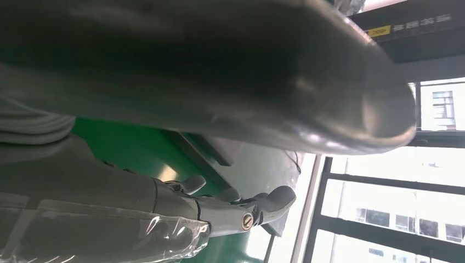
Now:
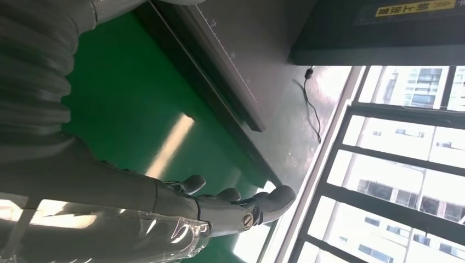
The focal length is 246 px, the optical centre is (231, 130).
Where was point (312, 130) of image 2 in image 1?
[289, 160]
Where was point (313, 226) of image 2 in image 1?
[314, 261]
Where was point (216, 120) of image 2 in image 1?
[185, 159]
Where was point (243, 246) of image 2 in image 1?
out of view
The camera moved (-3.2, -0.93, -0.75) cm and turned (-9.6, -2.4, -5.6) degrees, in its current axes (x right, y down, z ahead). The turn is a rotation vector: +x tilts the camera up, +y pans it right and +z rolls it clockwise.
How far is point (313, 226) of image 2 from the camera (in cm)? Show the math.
In image 1: (314, 261)
Lens distortion: small
With the camera's turn undone = (314, 261) rotated by (9.6, 2.4, 5.6) degrees = (309, 221)
Shift in y = 221 - 226 = -5 px, too small to triangulate
Estimated depth ≈ 156.0 cm
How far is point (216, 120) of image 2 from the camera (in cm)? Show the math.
In image 1: (185, 159)
Lens distortion: small
With the camera's turn undone = (185, 159) rotated by (9.6, 2.4, 5.6) degrees = (195, 114)
Shift in x = 195 - 216 = -21 px
Pixels from centre = 195 - 231 = -36 px
Depth = (focal length * move right - pixels from centre * move ahead) / shift = (246 * (-3.2) - (-36) * (-0.75)) / (-21) = (-787.2 - 27) / (-21) = -814.2 / (-21) = 38.8 cm
